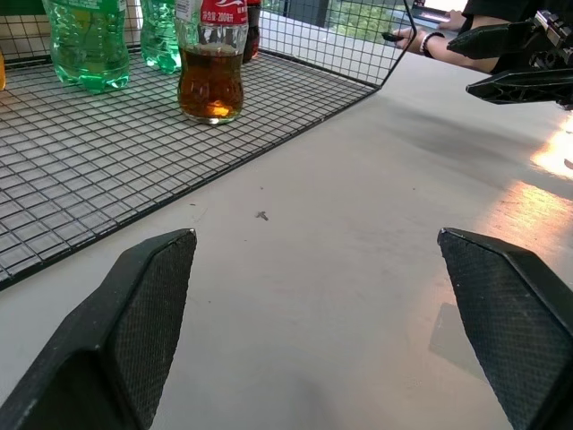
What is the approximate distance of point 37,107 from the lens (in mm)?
272

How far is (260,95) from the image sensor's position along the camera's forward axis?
0.360 meters

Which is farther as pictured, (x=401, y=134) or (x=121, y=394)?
(x=401, y=134)

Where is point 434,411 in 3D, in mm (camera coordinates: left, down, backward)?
(-53, 70, -125)

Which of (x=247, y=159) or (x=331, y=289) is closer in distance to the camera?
(x=331, y=289)

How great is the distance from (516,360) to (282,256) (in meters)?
0.120

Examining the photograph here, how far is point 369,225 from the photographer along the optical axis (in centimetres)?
21.1

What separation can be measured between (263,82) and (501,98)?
0.235m

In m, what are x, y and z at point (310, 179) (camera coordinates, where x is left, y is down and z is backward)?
(-0.016, -0.025, -0.240)

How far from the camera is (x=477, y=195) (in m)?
0.259

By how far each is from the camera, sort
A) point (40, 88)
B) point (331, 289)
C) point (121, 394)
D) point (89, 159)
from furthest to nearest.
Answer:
point (40, 88) → point (89, 159) → point (331, 289) → point (121, 394)

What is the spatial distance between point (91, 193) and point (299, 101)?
0.230m

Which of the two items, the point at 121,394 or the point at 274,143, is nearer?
the point at 121,394

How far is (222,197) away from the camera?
21.0 cm

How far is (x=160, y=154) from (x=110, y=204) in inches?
2.47

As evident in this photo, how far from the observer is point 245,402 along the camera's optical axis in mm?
118

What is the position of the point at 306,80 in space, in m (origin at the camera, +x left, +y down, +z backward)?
(-0.024, -0.163, -0.423)

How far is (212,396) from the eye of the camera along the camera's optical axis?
0.117 metres

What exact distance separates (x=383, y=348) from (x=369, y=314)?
0.017 metres

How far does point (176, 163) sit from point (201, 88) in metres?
0.079

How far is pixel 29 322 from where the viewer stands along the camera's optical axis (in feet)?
0.421

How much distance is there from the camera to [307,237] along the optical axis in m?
0.193

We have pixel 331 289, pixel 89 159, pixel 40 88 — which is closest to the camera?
pixel 331 289
